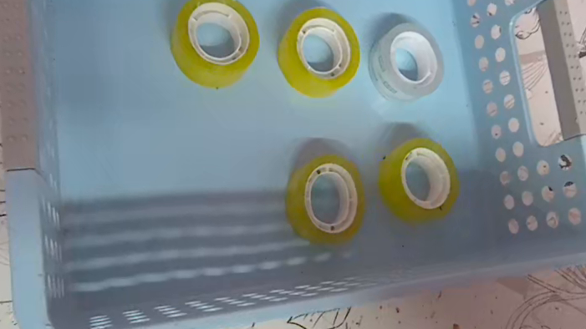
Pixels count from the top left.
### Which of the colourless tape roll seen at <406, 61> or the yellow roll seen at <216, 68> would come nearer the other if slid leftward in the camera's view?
the colourless tape roll

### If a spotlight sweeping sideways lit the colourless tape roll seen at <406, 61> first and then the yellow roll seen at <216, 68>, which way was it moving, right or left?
left

